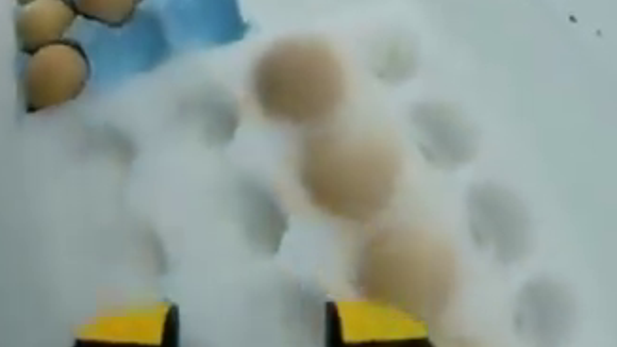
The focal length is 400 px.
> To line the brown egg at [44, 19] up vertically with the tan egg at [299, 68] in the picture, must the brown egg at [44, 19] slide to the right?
Yes.
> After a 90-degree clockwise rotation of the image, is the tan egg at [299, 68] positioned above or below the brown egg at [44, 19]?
Below.
